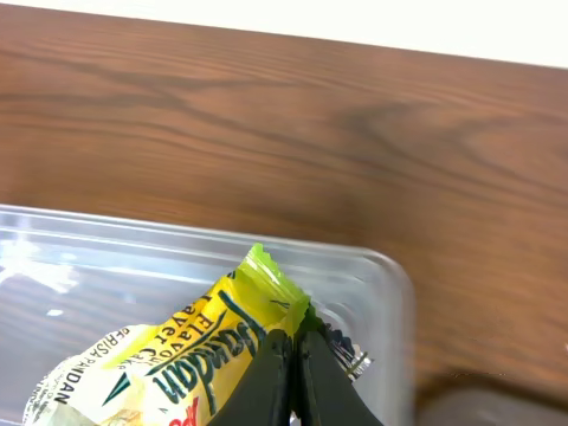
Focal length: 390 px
Query: how far away is the point at (373, 241) from the camera in this shot
Result: 309 millimetres.
Query: Determine whether the point at (446, 116) or the point at (430, 251) is closer to the camera.
Result: The point at (430, 251).
Query: The point at (463, 382) vs the point at (438, 81): is the first one farther from the camera?
Result: No.
